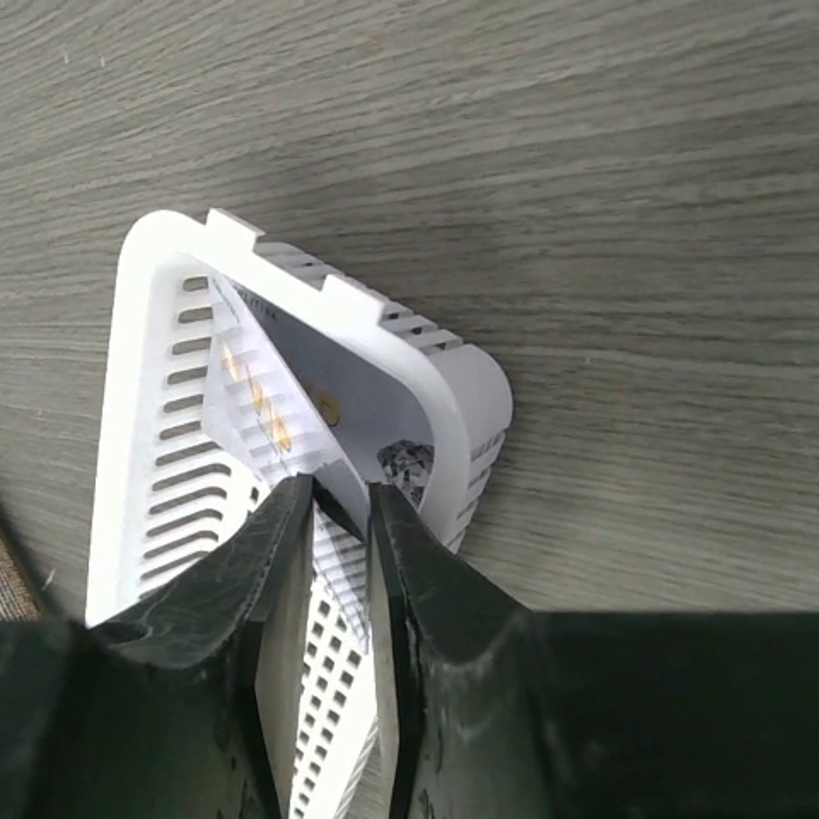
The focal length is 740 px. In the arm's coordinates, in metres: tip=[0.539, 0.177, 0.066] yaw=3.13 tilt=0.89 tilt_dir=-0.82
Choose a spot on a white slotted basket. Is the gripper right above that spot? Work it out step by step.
White slotted basket: pixel (176, 493)
Where the gripper would land: (353, 487)
Gap right in the picture ≈ -0.092 m
Gap up in the picture ≈ -0.034 m
Picture right, in the arm's axes = (cos(yaw), sin(yaw)) = (cos(3.13), sin(3.13)) = (-1.000, 0.012)
Picture up, in the arm's axes = (-sin(yaw), cos(yaw)) = (-0.012, -1.000)
Move = gap right * picture right + gap up * picture up = -0.092 * (-1.000, 0.012) + (-0.034) * (-0.012, -1.000) = (0.092, 0.033) m
Goal = tip + move = (0.539, 0.177) + (0.092, 0.033) = (0.631, 0.210) m
Distance to move = sqrt(0.092^2 + 0.033^2) = 0.098 m
Lined up (within 0.02 m)? 0.098 >= 0.02, so no
